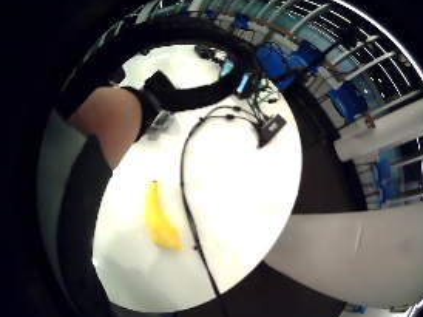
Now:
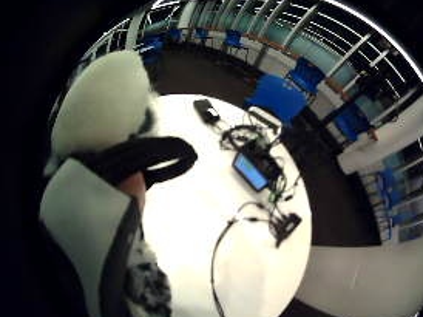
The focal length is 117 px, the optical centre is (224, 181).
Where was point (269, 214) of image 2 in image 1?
[249, 114]
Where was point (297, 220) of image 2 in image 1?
[281, 122]
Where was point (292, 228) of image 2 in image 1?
[276, 128]
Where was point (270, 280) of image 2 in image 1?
[257, 192]
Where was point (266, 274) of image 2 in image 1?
[249, 179]
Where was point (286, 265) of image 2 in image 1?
[276, 177]
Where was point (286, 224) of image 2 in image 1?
[269, 125]
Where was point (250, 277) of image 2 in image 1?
[227, 177]
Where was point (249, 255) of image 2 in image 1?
[226, 147]
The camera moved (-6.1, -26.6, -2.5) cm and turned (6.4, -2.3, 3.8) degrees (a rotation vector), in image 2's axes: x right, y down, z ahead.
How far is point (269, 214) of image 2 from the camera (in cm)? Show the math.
Same point in image 1: (249, 114)
Lens distortion: too large to triangulate
Depth ~ 35.4 cm
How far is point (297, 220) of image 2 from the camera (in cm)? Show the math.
Same point in image 1: (281, 122)
Lens distortion: too large to triangulate
Depth ~ 31.0 cm
